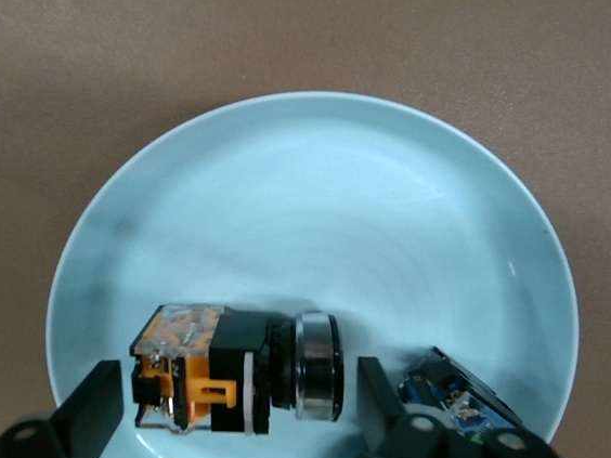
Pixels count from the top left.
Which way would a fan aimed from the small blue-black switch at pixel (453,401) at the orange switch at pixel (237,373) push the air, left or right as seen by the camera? left
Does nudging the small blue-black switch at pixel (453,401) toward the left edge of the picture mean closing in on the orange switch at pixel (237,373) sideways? yes
